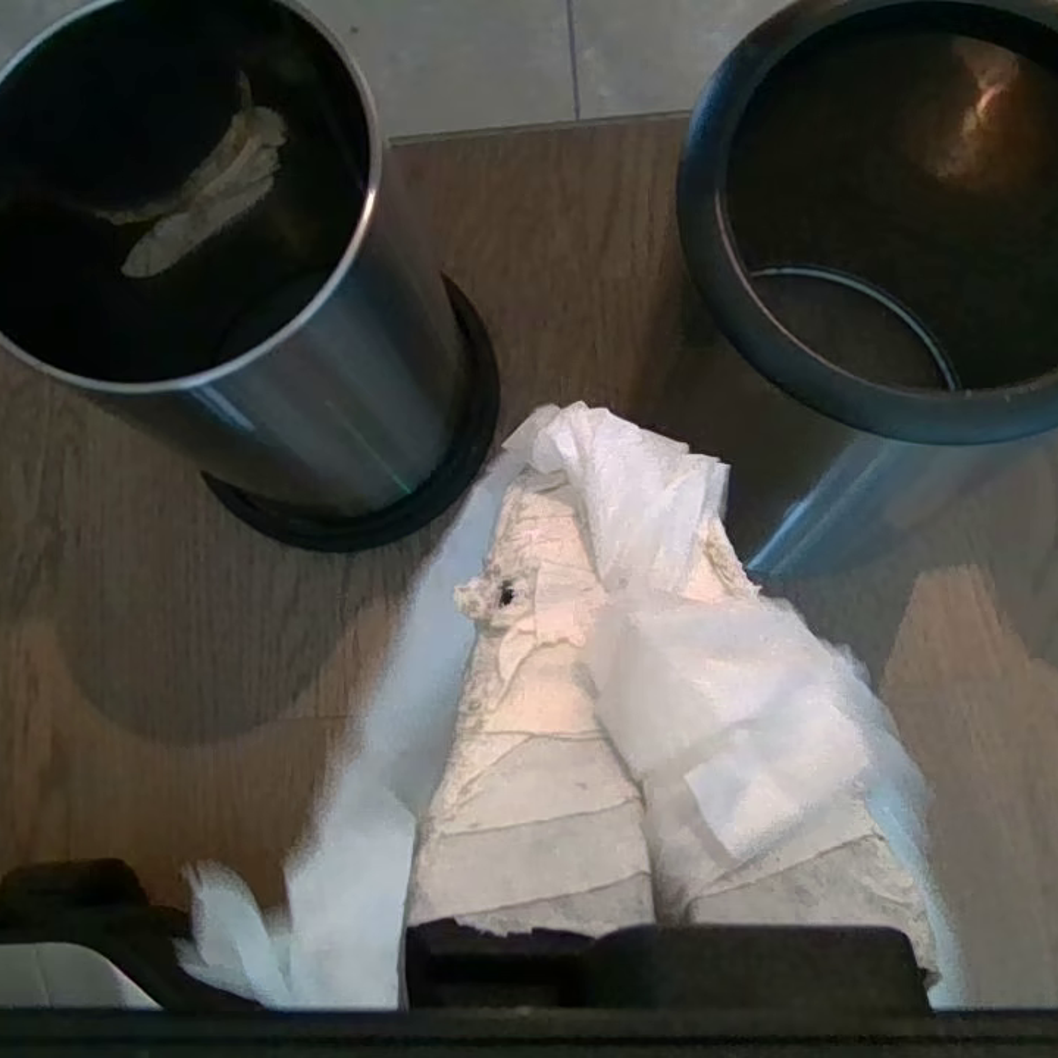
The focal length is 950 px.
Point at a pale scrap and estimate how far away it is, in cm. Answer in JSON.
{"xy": [200, 193], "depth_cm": 53.8}
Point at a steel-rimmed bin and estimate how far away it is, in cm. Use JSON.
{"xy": [172, 387], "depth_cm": 39.0}
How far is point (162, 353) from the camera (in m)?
0.577
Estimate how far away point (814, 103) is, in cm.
42.5
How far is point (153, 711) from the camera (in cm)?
66.5
